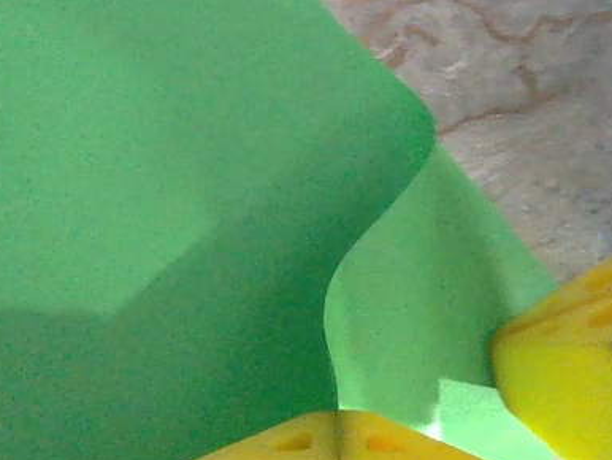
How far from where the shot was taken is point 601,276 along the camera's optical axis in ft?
0.43

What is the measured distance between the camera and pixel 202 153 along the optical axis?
106 millimetres

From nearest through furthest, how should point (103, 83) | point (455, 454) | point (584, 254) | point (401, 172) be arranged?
point (455, 454)
point (103, 83)
point (401, 172)
point (584, 254)

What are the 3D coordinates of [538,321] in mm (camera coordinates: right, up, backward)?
(48, -19, -126)

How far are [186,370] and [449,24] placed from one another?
87mm

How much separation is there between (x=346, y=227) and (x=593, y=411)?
0.179 feet

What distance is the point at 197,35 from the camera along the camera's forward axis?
0.10 meters

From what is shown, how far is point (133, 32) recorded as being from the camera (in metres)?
0.10

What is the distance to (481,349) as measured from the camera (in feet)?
0.44

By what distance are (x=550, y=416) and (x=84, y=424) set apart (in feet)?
0.28

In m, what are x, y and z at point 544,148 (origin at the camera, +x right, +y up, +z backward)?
(0.055, 0.019, -0.142)

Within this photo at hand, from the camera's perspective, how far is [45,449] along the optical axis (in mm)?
96

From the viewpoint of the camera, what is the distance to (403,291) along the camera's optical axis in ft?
0.41

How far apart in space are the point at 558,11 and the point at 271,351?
10.3cm

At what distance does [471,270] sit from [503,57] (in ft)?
0.16

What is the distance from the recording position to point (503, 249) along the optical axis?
0.448 feet

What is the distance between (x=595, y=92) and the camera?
14.9 cm

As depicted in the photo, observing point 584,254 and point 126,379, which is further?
point 584,254

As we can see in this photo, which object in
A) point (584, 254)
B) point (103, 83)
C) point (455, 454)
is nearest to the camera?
point (455, 454)

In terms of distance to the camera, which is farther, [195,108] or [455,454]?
[195,108]

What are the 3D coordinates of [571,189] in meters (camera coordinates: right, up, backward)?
(0.064, 0.010, -0.146)

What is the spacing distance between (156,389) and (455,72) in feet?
0.28

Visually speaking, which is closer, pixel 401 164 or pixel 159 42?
pixel 159 42
